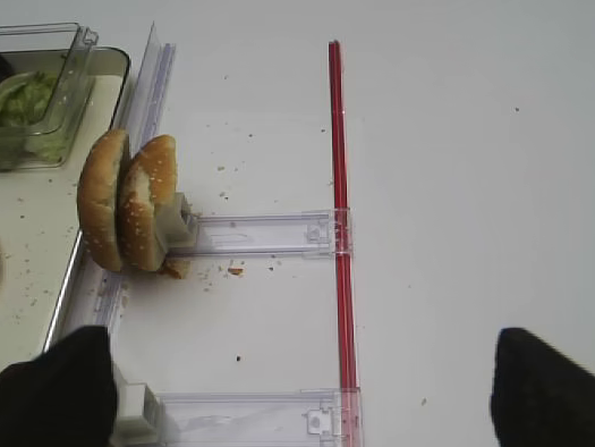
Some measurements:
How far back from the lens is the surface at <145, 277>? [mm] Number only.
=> 398
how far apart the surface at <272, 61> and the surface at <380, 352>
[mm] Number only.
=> 306
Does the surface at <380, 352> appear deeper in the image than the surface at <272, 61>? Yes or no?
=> no
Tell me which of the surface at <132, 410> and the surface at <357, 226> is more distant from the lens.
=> surface at <357, 226>
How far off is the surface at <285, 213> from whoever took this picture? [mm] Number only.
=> 424
